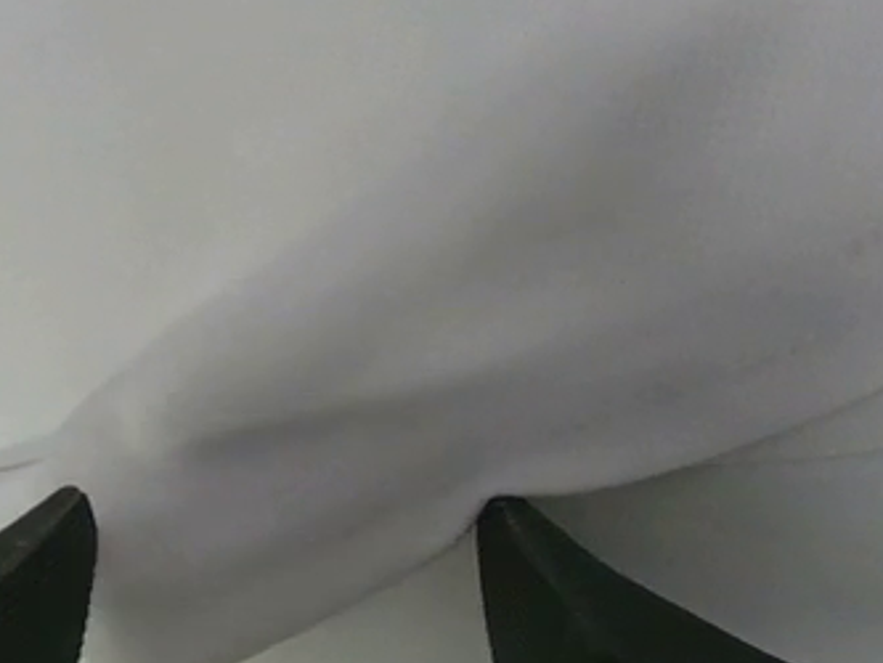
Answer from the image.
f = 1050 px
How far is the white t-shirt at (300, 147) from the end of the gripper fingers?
That's about 2.1 inches.

